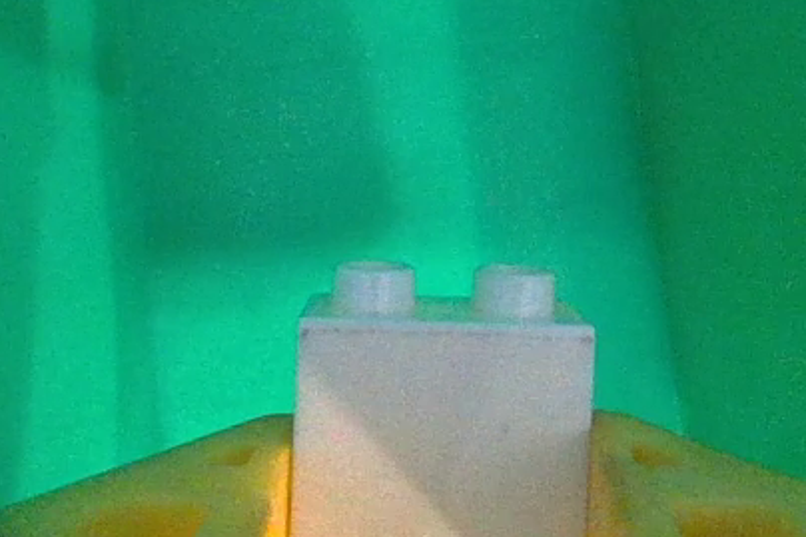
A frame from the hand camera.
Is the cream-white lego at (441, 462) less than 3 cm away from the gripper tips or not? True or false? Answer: true
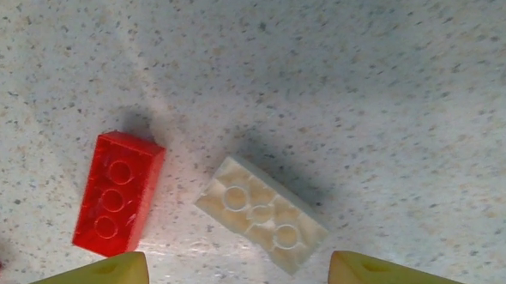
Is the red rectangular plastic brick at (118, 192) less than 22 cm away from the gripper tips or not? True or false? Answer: true
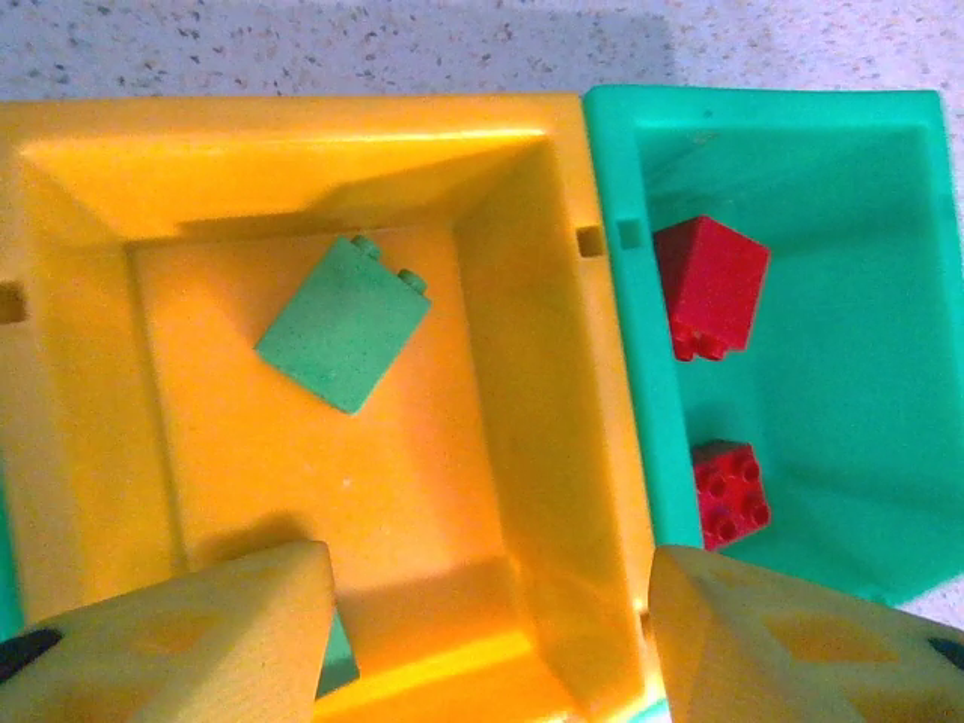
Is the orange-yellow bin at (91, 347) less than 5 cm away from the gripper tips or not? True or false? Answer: false
